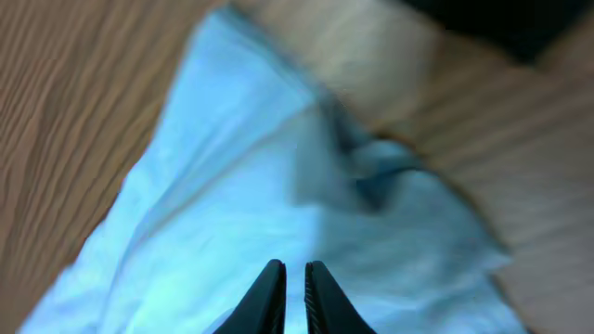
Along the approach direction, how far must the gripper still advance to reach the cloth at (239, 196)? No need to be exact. Roughly 6 centimeters.
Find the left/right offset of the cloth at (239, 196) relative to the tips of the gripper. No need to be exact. Left by 3 centimeters.
